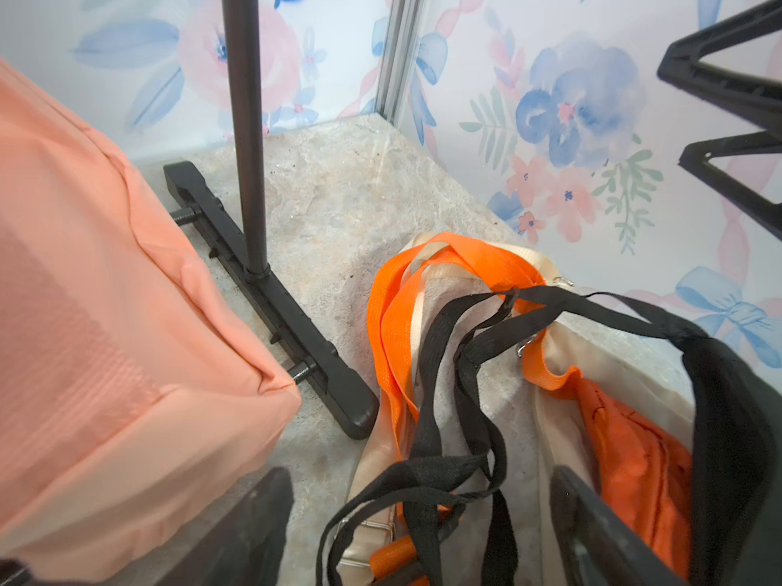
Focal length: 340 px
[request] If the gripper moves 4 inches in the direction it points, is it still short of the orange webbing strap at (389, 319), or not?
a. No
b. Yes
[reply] b. Yes
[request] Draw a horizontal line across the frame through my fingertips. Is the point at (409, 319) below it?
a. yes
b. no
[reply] b. no
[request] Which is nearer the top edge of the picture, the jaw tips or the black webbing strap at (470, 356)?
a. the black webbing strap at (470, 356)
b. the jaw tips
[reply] a. the black webbing strap at (470, 356)
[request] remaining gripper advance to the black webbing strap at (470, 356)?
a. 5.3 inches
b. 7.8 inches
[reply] b. 7.8 inches
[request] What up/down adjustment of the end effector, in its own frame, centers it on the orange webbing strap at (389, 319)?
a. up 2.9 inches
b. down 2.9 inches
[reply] b. down 2.9 inches
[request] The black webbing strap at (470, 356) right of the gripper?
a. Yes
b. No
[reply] a. Yes
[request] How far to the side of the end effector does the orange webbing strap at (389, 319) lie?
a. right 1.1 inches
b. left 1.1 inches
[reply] b. left 1.1 inches
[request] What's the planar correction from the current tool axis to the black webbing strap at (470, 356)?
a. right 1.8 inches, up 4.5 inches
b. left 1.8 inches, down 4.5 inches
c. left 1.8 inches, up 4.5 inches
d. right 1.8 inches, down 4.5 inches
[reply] d. right 1.8 inches, down 4.5 inches
